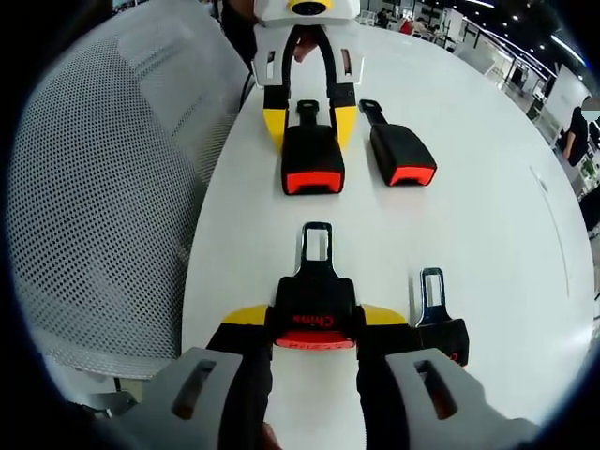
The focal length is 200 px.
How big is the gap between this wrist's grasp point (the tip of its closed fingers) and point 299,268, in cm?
3.4

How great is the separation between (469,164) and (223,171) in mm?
315

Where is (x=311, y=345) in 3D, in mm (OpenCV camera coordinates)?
(3, 72, 103)

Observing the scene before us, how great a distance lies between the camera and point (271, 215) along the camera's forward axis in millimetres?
161

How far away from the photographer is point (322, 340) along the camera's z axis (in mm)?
102

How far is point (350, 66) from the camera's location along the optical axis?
12.9cm

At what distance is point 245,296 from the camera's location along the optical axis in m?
0.13

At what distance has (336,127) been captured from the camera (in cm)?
16.9

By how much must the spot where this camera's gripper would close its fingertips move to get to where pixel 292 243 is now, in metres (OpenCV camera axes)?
(-0.014, -0.048, 0.024)

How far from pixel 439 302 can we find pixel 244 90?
37.5 cm

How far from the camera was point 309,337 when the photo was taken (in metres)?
0.10

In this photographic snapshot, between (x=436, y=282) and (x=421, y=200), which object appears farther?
(x=421, y=200)

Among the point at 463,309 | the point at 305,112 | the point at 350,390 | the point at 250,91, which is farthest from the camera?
the point at 250,91

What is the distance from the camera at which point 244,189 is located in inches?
6.82

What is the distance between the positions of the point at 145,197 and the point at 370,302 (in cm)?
20.6

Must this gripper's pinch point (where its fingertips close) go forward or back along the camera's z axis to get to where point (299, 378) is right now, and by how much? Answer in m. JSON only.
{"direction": "back", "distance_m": 0.022}

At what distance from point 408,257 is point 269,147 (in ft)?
0.57

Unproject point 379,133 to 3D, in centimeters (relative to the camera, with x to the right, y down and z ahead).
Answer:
(7.4, -9.2, 17.6)

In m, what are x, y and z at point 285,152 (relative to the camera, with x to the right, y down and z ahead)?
(-0.018, -0.061, 0.159)

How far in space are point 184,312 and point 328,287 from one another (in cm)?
11.2

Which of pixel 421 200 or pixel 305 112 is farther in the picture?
pixel 305 112

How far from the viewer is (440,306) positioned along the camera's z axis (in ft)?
0.38

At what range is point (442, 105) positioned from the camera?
267mm

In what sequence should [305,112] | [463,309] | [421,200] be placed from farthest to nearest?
[305,112] > [421,200] > [463,309]

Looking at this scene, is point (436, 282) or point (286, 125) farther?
point (286, 125)

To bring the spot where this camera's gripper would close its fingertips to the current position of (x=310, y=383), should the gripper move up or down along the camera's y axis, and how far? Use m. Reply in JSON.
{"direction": "down", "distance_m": 0.045}

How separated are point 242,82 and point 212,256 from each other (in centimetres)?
29.2
